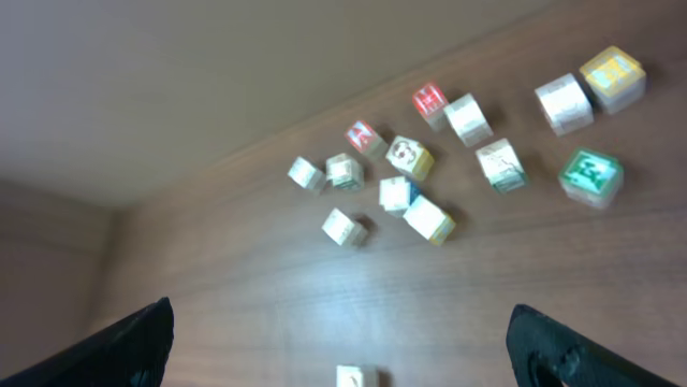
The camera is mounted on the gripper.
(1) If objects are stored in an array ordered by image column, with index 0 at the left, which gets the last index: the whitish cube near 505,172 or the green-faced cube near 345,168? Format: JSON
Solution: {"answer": "the whitish cube"}
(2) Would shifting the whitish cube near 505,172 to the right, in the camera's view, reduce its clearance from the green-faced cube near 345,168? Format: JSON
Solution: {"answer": "no"}
